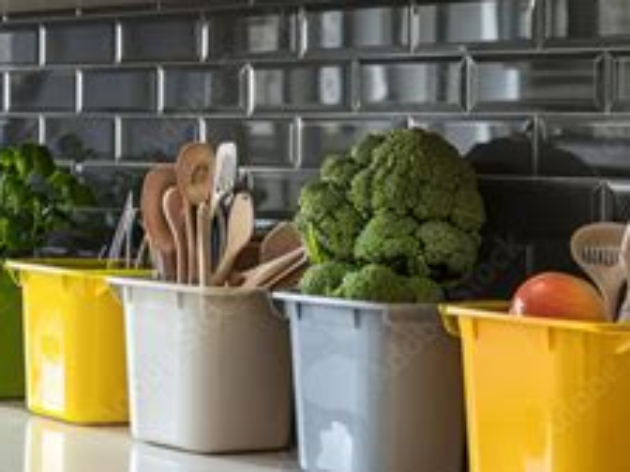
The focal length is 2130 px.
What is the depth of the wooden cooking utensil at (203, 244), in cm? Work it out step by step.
Edge pixels: (203, 202), (203, 287)
Actual size ≈ 10.7 cm
Size in pixels = 287 − 202 = 85 px
Depth = focal length × actual size / size in pixels = 2130 × 10.7 / 85 = 268.1 cm
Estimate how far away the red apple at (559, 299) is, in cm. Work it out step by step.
Edge pixels: (510, 302), (607, 310)
Actual size ≈ 10.2 cm
Size in pixels = √((607 − 510)² + (310 − 302)²) = 97 px
Depth = focal length × actual size / size in pixels = 2130 × 10.2 / 97 = 224.0 cm
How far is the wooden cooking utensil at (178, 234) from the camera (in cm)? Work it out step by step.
Edge pixels: (171, 186), (188, 284)
Actual size ≈ 12.7 cm
Size in pixels = √((188 − 171)² + (284 − 186)²) = 99 px
Depth = focal length × actual size / size in pixels = 2130 × 12.7 / 99 = 273.2 cm
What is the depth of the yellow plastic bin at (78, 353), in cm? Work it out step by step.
Edge pixels: (79, 259), (78, 426)
Actual size ≈ 22.5 cm
Size in pixels = √((79 − 78)² + (426 − 259)²) = 167 px
Depth = focal length × actual size / size in pixels = 2130 × 22.5 / 167 = 287.0 cm
